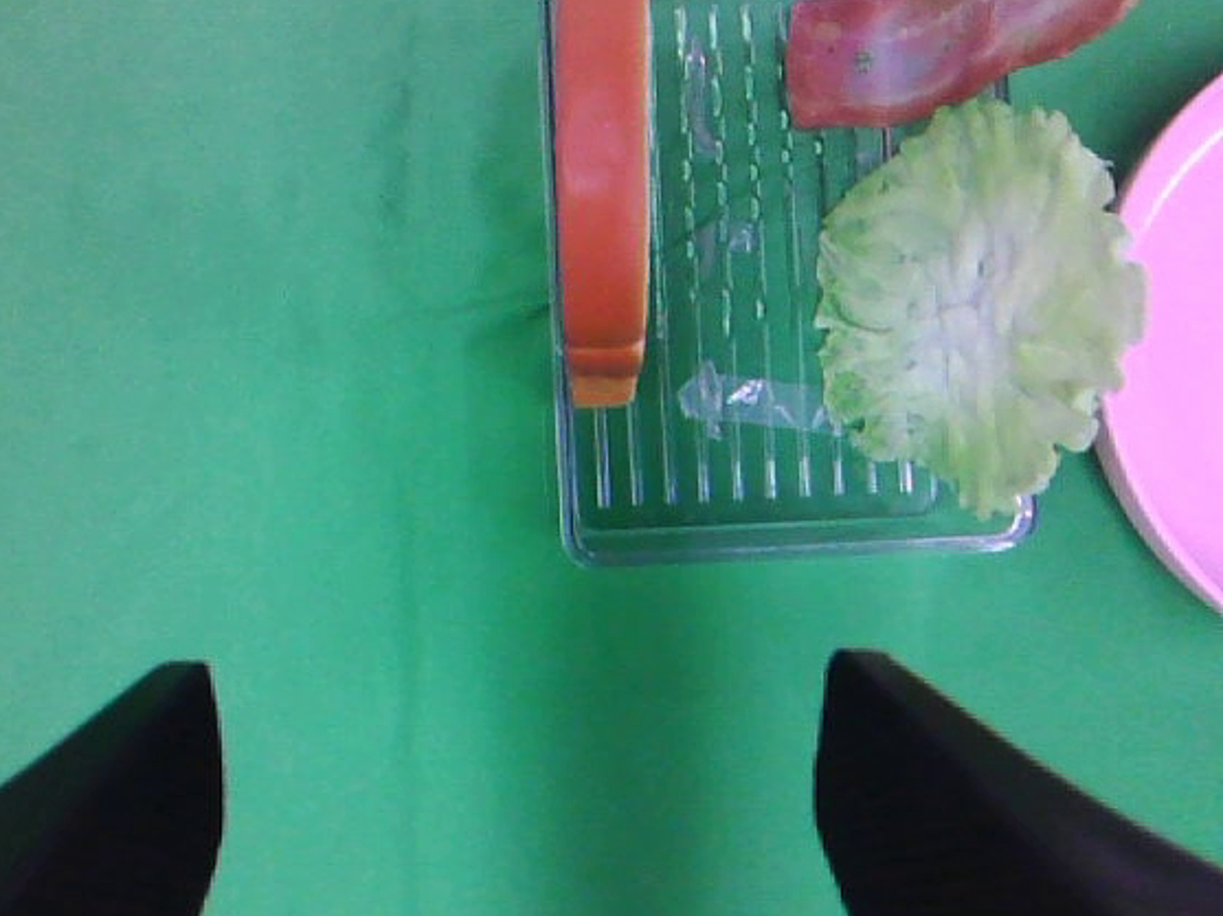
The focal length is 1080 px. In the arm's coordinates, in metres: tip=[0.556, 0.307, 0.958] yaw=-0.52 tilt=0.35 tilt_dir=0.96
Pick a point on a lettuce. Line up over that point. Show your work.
Lettuce: at (982, 308)
Where the gripper would land: (475, 536)
Gap right in the picture ~ 0.148 m
Gap up in the picture ~ 0.074 m
Picture right, in the arm's axes = (cos(yaw), sin(yaw)) = (cos(-0.52), sin(-0.52)) = (0.868, -0.497)
Picture up, in the arm's axes = (-sin(yaw), cos(yaw)) = (0.497, 0.868)
Move = gap right * picture right + gap up * picture up = 0.148 * (0.868, -0.497) + 0.074 * (0.497, 0.868) = (0.165, -0.009) m
New position = tip + move = (0.556, 0.307) + (0.165, -0.009) = (0.721, 0.298) m
Length of the move = sqrt(0.165**2 + (-0.009)**2) = 0.165 m
Lined up to begin with (within 0.02 m)? 0.165 >= 0.02, so no
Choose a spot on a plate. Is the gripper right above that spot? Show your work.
Plate: at (1162, 429)
Where the gripper would land: (475, 536)
Gap right in the picture ~ 0.220 m
Gap up in the picture ~ 0.039 m
Picture right, in the arm's axes = (cos(yaw), sin(yaw)) = (cos(-0.52), sin(-0.52)) = (0.868, -0.497)
Picture up, in the arm's axes = (-sin(yaw), cos(yaw)) = (0.497, 0.868)
Move = gap right * picture right + gap up * picture up = 0.220 * (0.868, -0.497) + 0.039 * (0.497, 0.868) = (0.210, -0.075) m
New position = tip + move = (0.556, 0.307) + (0.210, -0.075) = (0.766, 0.232) m
Length of the move = sqrt(0.210**2 + (-0.075)**2) = 0.223 m
Lined up (within 0.02 m)? 0.223 >= 0.02, so no
